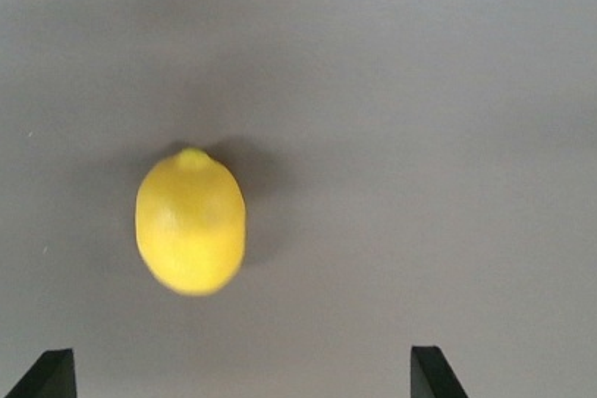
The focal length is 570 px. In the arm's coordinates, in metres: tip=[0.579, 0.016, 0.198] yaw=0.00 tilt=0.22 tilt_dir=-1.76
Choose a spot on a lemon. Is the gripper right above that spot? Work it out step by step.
Lemon: at (191, 203)
Spot straight below the gripper: (273, 141)
Offset right in the picture ≈ -0.043 m
Offset up in the picture ≈ -0.018 m
Picture right, in the arm's axes = (cos(yaw), sin(yaw)) = (cos(0.00), sin(0.00)) = (1.000, 0.000)
Picture up, in the arm's axes = (-sin(yaw), cos(yaw)) = (0.000, 1.000)
Move = offset right × picture right + offset up × picture up = -0.043 × (1.000, 0.000) + (-0.018) × (0.000, 1.000) = (-0.043, -0.018) m
Target = tip + move = (0.579, 0.016) + (-0.043, -0.018) = (0.536, -0.002) m
Distance to move = √((-0.043)² + (-0.018)²) = 0.047 m
Lined up (within 0.02 m)? 0.047 ≥ 0.02, so no
